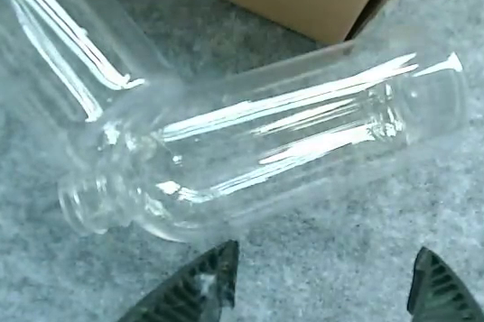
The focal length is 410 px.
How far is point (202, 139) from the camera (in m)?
0.135
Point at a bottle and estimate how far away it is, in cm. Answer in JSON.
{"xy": [212, 157], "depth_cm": 13.5}
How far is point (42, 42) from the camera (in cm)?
13.5
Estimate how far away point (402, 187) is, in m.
0.142
